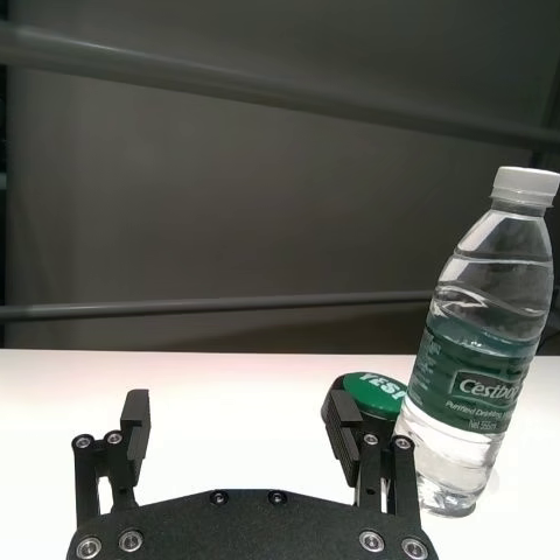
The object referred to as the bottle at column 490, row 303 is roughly 21.5 cm long.
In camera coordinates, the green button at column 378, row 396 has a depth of 35.8 cm.
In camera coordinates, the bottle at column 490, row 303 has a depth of 25.5 cm.
